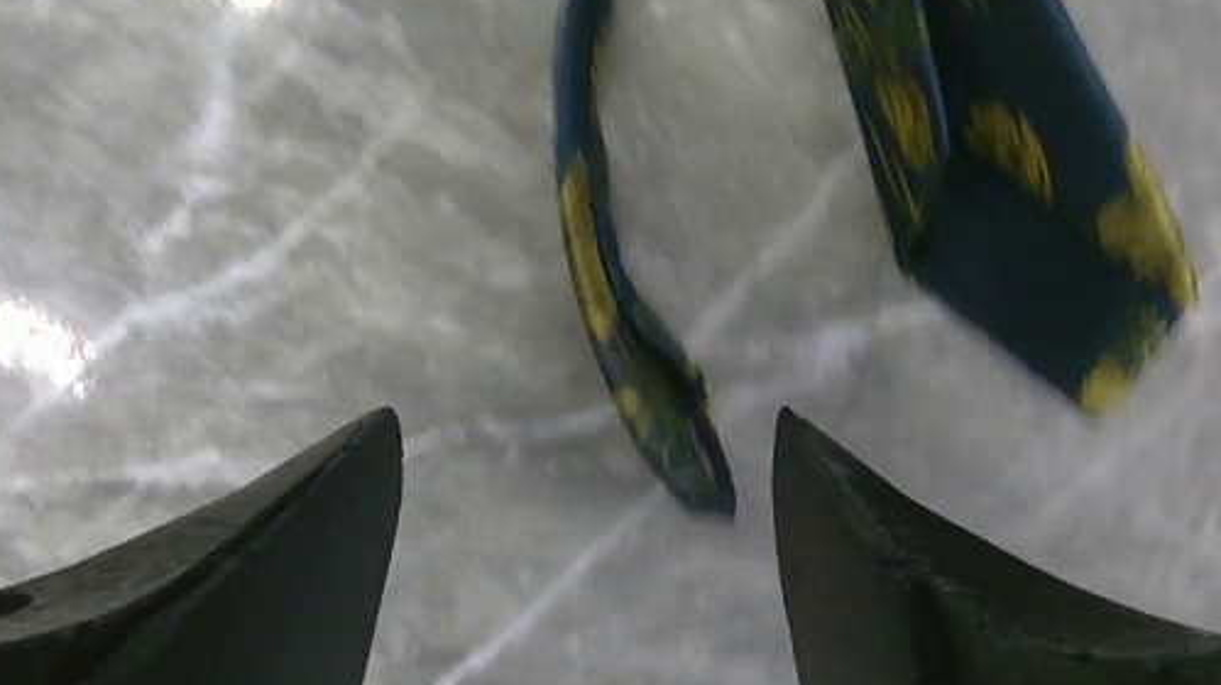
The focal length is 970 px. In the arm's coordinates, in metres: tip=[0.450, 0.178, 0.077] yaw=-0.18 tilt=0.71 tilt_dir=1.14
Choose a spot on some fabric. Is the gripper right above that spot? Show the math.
Fabric: at (1028, 216)
Spot straight below the gripper: (533, 348)
Gap right in the picture ~ 0.088 m
Gap up in the picture ~ 0.030 m
Picture right, in the arm's axes = (cos(yaw), sin(yaw)) = (cos(-0.18), sin(-0.18)) = (0.984, -0.179)
Picture up, in the arm's axes = (-sin(yaw), cos(yaw)) = (0.179, 0.984)
Move = gap right * picture right + gap up * picture up = 0.088 * (0.984, -0.179) + 0.030 * (0.179, 0.984) = (0.092, 0.014) m
New position = tip + move = (0.450, 0.178) + (0.092, 0.014) = (0.542, 0.192) m
Distance to move = sqrt(0.092**2 + 0.014**2) = 0.093 m
Lined up (within 0.02 m)? 0.093 >= 0.02, so no
